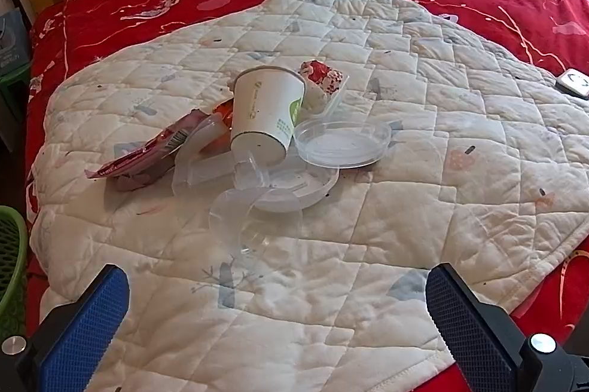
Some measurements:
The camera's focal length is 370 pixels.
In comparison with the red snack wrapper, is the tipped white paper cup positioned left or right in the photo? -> Right.
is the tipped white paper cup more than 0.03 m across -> Yes.
